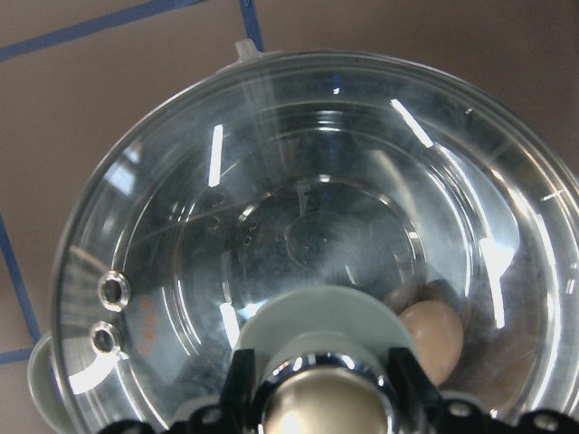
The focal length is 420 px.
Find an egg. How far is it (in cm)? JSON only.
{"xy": [432, 325], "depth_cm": 22.3}
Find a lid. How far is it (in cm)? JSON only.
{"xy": [276, 210], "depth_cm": 22.5}
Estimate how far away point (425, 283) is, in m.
0.224
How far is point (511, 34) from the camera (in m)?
0.278
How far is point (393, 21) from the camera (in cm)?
28.4
